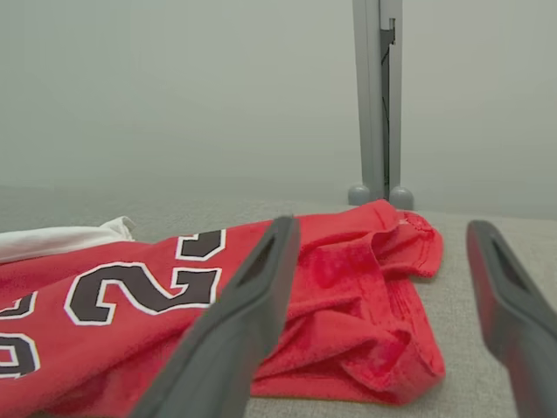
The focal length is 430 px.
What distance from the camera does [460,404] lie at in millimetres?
201

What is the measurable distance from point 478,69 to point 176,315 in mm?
500

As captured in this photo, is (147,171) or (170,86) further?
(147,171)

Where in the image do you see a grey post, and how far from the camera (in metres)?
(374, 45), 0.586 metres

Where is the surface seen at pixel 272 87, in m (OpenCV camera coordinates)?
(-0.008, -0.186, 0.676)

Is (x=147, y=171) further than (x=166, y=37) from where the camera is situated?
Yes

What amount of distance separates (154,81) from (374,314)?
63.3 centimetres

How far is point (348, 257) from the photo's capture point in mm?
276

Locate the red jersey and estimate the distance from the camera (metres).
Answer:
(49,386), 0.220 metres

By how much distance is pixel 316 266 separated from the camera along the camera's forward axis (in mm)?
280

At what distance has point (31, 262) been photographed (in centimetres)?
33.7

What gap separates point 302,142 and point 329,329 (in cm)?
51.3

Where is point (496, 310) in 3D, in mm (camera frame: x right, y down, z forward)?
(42, 20, 76)

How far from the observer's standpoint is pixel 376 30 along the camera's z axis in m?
0.575

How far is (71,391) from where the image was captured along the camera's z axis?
0.757 feet

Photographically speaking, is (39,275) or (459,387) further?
(39,275)

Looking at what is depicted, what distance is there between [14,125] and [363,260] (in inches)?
34.42

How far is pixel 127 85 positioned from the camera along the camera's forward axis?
30.75 inches

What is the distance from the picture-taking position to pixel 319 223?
31.5 cm
